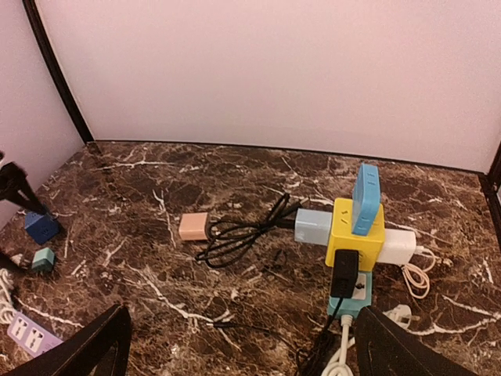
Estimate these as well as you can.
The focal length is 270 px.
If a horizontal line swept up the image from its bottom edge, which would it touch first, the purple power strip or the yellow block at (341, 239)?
the purple power strip
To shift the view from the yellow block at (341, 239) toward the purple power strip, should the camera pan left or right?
left
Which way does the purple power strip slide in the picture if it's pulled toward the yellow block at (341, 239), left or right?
right
